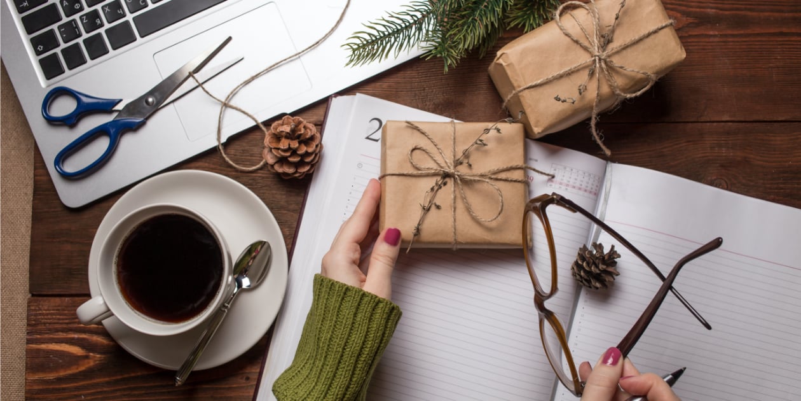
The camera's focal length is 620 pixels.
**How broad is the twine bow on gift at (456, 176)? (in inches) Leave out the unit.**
4.8

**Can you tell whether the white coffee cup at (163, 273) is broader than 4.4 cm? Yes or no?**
Yes.

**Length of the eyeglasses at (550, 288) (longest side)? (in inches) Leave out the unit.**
5.4

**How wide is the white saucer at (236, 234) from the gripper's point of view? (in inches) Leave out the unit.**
5.7

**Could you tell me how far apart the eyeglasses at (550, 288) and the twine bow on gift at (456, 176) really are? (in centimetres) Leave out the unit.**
10.1

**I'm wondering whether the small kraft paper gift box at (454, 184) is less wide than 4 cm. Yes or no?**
No.

